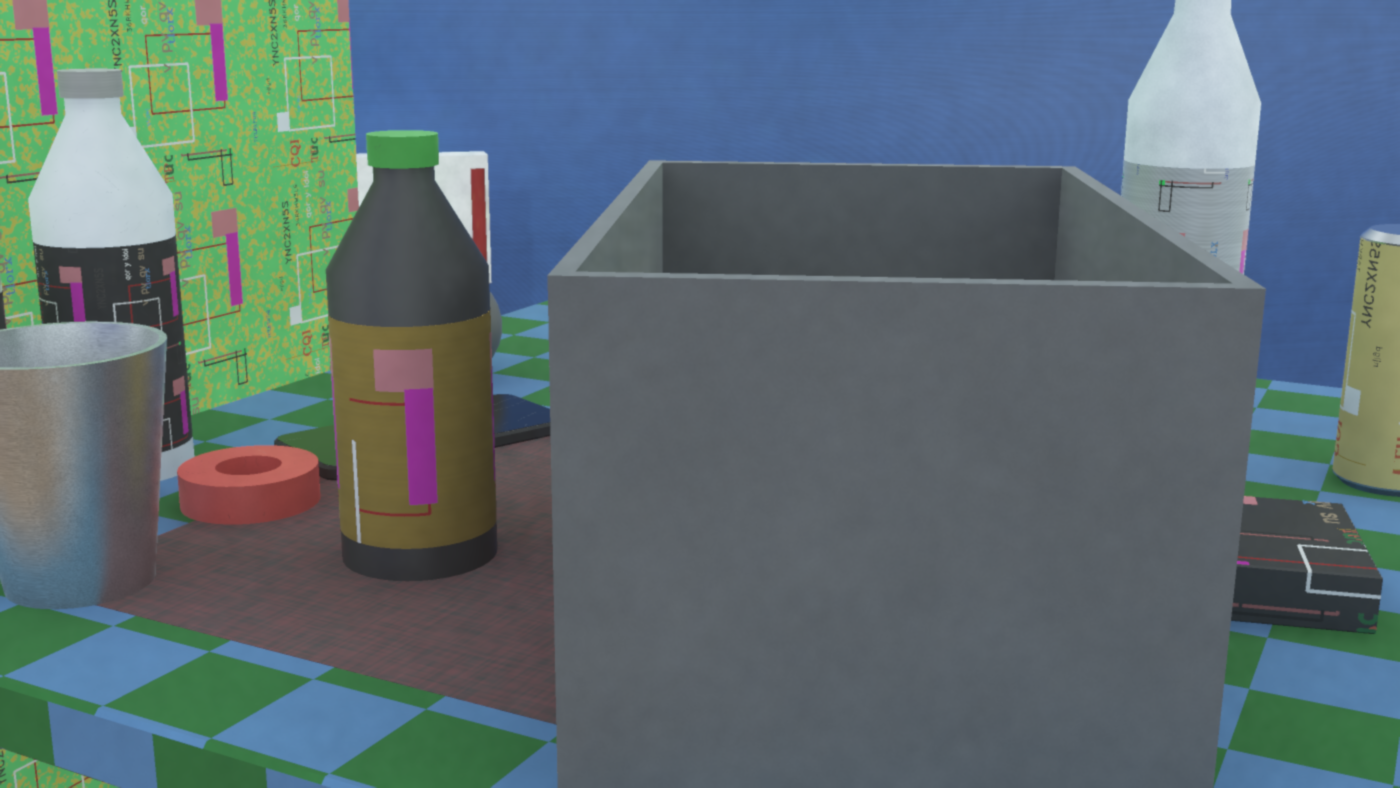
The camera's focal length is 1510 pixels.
What's the straight distance from the cup at (79, 461) over to the box at (1304, 568) in centimetres? Number only. -> 49.4
Which one is more in the foreground, the cup at (79, 461) or the spot at pixel (1077, 523)? -> spot at pixel (1077, 523)
If I drew a straight line from the spot at pixel (604, 645) to the bottle at (411, 375), how long would it be in centimetres? Number only. -> 21.4
Which is farther from the spot the photo was taken from, the spot at pixel (1022, 156) or the box at (1304, 568)? -> spot at pixel (1022, 156)
Which one is closer to the lens, the spot at pixel (89, 417) or the spot at pixel (604, 645), in this image? -> spot at pixel (604, 645)
